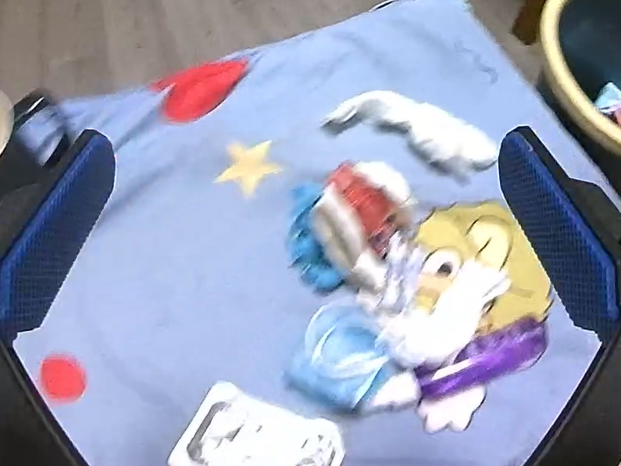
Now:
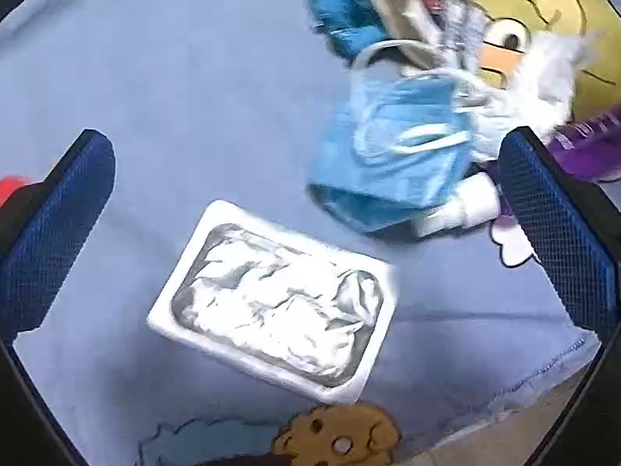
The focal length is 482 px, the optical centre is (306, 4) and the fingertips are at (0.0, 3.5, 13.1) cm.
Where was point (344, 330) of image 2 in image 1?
out of view
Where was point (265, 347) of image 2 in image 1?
out of view
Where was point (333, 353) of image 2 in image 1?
out of view
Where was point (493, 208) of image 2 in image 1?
[415, 396]
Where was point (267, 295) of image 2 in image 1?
[254, 445]
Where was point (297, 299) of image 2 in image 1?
[275, 449]
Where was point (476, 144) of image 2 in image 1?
[400, 357]
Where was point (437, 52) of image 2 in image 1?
[381, 287]
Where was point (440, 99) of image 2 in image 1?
[372, 337]
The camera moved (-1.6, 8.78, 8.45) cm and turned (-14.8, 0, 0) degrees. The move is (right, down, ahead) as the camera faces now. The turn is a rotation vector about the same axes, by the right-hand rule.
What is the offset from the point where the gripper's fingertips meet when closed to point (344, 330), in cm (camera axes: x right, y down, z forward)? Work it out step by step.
Same point in image 1: out of view, so can't triangulate
Depth ≈ 16.8 cm
Right of the camera ≈ 1.6 cm
Down from the camera ≈ 13.6 cm
From the fingertips = (right, down, depth) - fingertips = (1.6, 13.6, 16.8) - (0.0, 3.5, 13.1) = (1.6, 10.1, 3.7) cm
Between the fingers? no
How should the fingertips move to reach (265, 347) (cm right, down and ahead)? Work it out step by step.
Same point in image 1: out of view, so can't triangulate
Depth ≈ 16.2 cm
Right of the camera ≈ -1.7 cm
Down from the camera ≈ 14.2 cm
From the fingertips = (right, down, depth) - fingertips = (-1.7, 14.2, 16.2) - (0.0, 3.5, 13.1) = (-1.7, 10.7, 3.1) cm
Between the fingers? no
